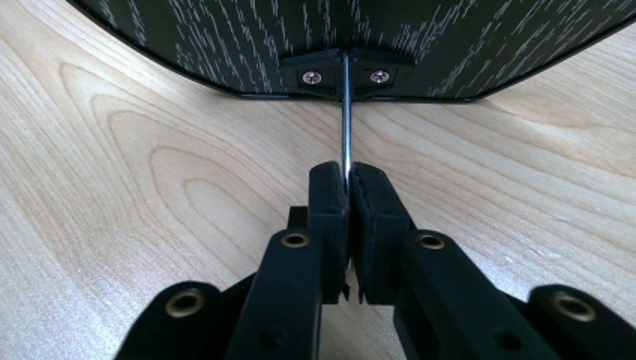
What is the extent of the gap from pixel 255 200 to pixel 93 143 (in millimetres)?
72

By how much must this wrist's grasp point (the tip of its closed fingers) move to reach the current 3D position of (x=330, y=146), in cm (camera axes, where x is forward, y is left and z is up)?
(1.5, 0.4, 2.0)

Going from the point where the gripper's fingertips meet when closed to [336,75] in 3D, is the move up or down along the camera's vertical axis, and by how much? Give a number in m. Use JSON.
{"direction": "up", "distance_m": 0.038}

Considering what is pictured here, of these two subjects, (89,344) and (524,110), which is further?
(524,110)

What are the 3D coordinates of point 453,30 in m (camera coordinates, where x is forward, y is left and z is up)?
(0.097, -0.041, 0.045)

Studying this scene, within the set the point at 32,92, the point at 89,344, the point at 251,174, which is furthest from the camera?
the point at 32,92

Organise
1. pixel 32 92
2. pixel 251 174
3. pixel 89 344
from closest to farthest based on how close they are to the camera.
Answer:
pixel 89 344, pixel 251 174, pixel 32 92

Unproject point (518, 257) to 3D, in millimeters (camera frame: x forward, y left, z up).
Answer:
(105, -65, -25)

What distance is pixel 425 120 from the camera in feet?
0.44

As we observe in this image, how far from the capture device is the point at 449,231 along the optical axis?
109 mm

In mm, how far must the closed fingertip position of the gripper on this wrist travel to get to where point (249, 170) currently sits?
37

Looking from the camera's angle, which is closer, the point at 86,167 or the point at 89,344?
the point at 89,344

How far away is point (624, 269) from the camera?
0.10 m

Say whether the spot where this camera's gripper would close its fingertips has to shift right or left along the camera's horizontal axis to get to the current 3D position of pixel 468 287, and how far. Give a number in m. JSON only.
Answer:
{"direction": "right", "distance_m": 0.018}

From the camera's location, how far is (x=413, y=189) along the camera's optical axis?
0.386 ft

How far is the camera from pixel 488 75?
0.331 feet

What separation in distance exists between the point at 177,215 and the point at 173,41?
5.6 centimetres

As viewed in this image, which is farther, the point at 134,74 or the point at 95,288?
the point at 134,74

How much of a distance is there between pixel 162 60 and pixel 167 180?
0.141 feet

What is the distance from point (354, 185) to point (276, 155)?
0.05 metres

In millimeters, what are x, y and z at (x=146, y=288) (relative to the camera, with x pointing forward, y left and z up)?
(101, 53, -34)

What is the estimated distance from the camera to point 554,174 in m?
0.12

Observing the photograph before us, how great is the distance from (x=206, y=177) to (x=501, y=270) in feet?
0.35

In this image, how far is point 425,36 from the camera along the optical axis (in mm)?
86

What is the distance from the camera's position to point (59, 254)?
107 mm

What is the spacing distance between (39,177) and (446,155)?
0.505ft

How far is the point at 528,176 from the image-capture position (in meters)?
0.12
